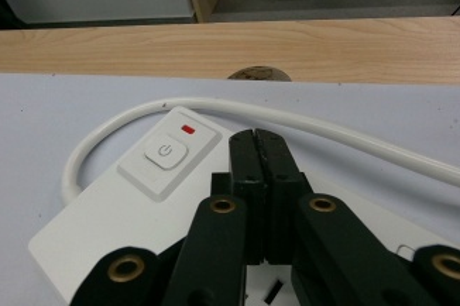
From the viewpoint of this photo, the white power strip is 11.3 centimetres away.
The true width of the power button is 1.2 centimetres.
The power button lies at roughly 12.5 centimetres from the camera.
